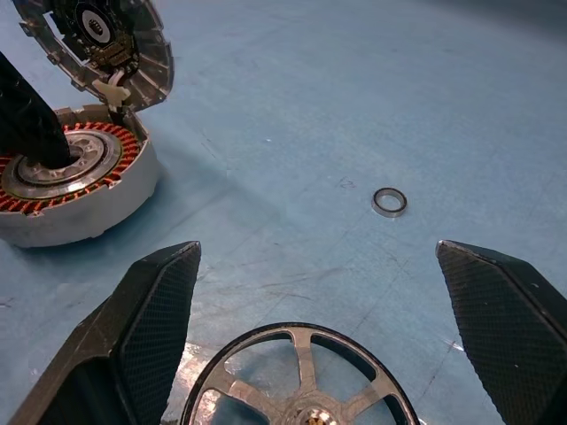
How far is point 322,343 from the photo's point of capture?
0.147 meters

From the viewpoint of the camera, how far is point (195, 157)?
0.231m

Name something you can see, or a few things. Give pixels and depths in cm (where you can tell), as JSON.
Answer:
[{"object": "small ring", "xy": [389, 201]}, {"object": "lid", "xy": [105, 39], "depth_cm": 16.1}]

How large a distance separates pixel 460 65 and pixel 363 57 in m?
0.085

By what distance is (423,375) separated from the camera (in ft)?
0.478

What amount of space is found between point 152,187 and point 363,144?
0.457 ft

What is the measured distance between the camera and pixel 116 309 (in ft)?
0.218

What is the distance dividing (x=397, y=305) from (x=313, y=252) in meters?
0.049

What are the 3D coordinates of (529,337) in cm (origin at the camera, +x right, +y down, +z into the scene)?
(4.8, 2.4, 6.7)

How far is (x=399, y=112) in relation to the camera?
264mm

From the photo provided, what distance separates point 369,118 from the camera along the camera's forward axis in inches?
10.18

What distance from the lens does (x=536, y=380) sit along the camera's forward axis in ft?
0.212

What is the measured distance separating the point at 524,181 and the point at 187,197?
20.9 cm

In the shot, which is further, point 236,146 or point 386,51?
point 386,51

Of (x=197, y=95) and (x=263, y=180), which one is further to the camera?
(x=197, y=95)

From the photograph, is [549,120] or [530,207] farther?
[549,120]

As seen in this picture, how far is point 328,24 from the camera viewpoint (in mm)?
356

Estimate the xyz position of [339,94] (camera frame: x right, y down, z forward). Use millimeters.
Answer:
(48, -95, 278)
